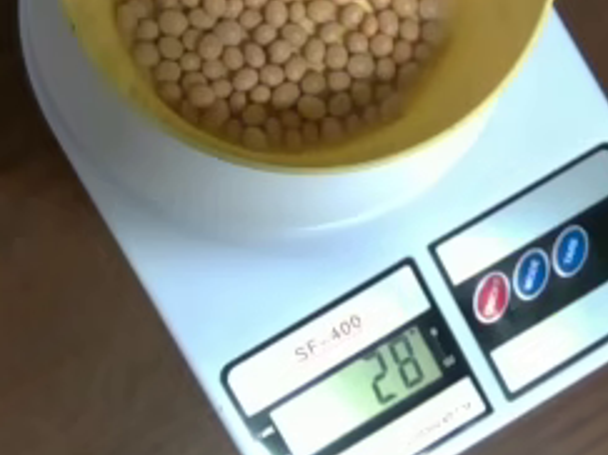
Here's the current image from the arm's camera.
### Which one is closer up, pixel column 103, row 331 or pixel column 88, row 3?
pixel column 88, row 3

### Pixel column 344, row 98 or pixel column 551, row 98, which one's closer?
pixel column 344, row 98

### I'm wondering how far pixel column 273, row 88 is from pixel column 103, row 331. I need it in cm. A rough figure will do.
10

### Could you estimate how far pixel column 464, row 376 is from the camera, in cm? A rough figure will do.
25

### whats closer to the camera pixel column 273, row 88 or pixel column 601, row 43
pixel column 273, row 88

